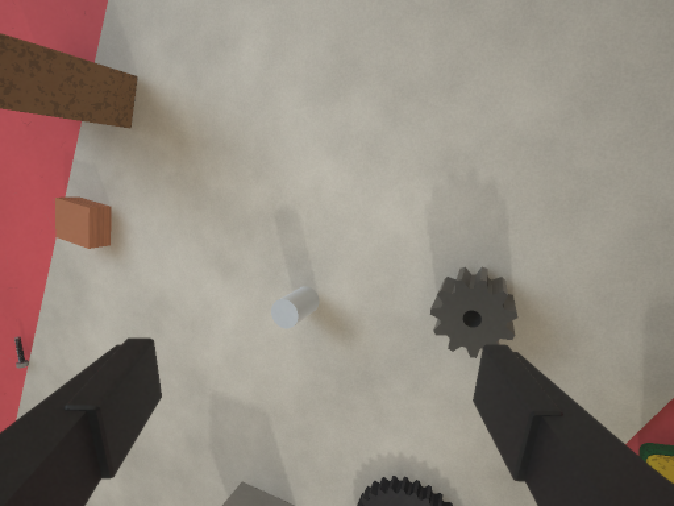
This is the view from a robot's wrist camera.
Could you tell me how far to the left or right the bolt @ x=21, y=353 is from the fingers? Measure in millimetres. Positive means right.
=> -234
Compute the distance along the gripper's forward axis from the finger tips to the block @ x=83, y=222. Measure in millimetres.
=> 139
Going 200 mm along the direction the fingers point: short of the bolt @ x=21, y=353 still? Write 1 for yes and 0 for no.
=> 0
